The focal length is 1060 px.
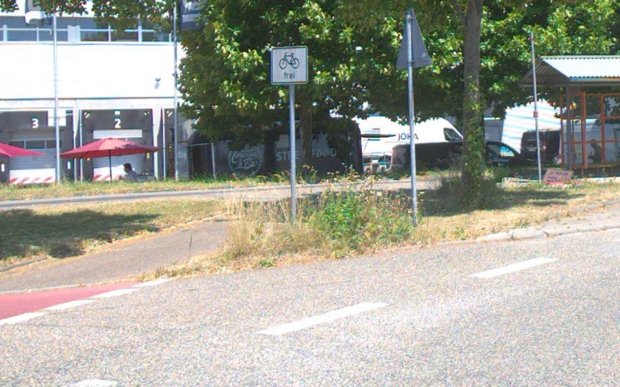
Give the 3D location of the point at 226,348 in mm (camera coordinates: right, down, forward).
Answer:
(-575, 1034, 7577)

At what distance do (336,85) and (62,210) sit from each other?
745cm

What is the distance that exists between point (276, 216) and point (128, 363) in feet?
17.9

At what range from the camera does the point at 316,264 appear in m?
11.8

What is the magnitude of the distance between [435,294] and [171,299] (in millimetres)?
2546

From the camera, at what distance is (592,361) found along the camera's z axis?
6.63m

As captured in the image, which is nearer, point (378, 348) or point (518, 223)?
point (378, 348)

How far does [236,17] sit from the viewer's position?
2544 centimetres

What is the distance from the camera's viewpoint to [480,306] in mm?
8723

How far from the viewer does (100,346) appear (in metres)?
7.88

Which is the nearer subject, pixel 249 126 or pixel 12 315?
pixel 12 315

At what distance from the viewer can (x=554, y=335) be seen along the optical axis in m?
7.43

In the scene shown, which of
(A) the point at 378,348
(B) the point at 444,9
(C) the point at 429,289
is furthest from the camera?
(B) the point at 444,9

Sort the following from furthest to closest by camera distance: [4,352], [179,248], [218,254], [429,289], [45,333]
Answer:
[179,248]
[218,254]
[429,289]
[45,333]
[4,352]

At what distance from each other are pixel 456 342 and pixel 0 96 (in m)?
46.6

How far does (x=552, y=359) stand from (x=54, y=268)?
8.37 metres

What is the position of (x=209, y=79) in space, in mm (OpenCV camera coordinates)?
(-2665, -2931, 28630)

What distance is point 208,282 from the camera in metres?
11.2

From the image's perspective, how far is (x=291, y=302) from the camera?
30.6 ft

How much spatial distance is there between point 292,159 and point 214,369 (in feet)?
78.4

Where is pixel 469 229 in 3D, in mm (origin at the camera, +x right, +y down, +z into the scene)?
(1990, 438, 13154)

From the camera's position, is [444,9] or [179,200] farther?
[179,200]

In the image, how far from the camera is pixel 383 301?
29.6 feet
